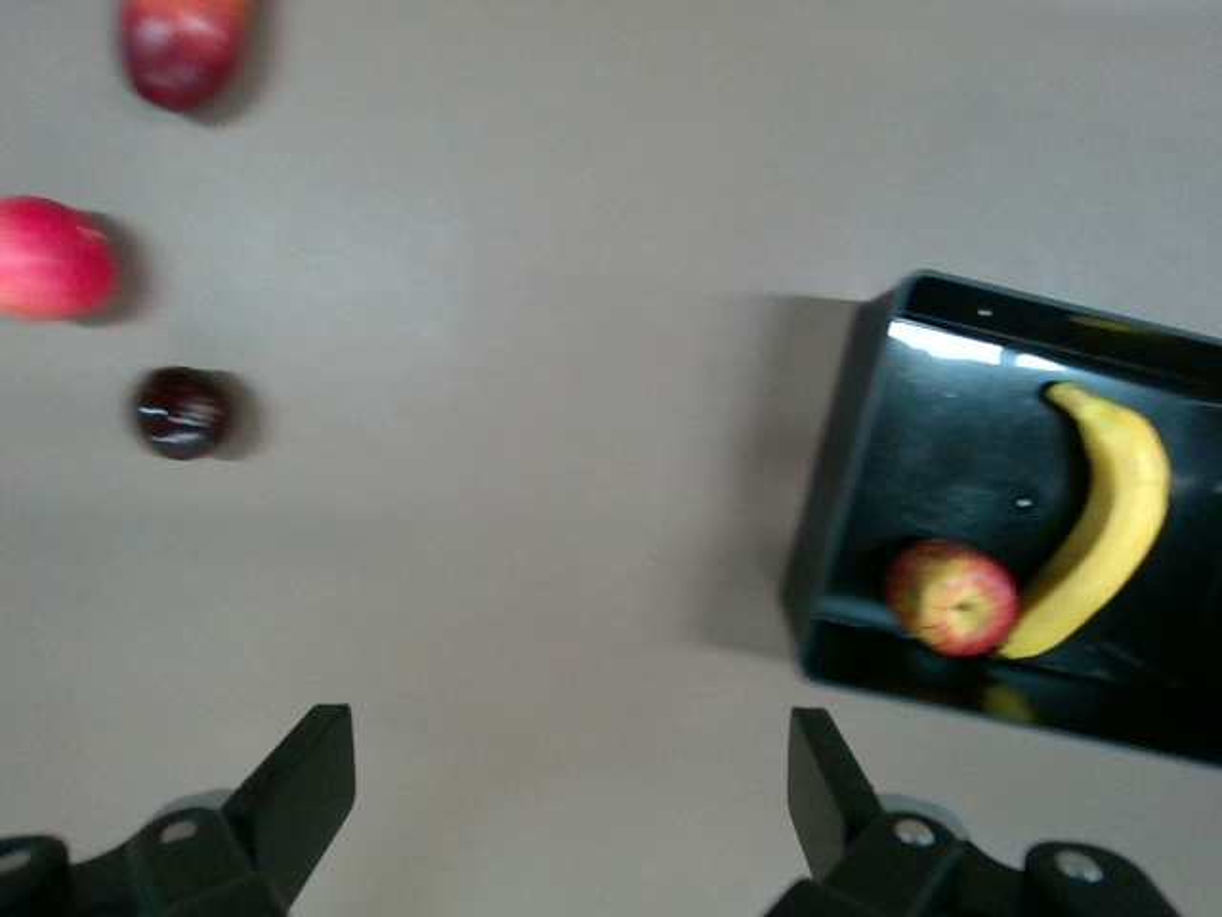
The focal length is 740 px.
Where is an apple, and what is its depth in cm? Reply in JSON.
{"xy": [948, 597], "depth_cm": 45.5}
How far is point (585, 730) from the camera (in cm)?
54.3
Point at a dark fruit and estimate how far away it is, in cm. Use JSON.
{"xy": [182, 411], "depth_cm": 46.0}
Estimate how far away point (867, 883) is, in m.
0.091
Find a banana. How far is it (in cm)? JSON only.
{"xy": [1108, 526], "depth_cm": 47.7}
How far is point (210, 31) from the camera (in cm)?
43.2
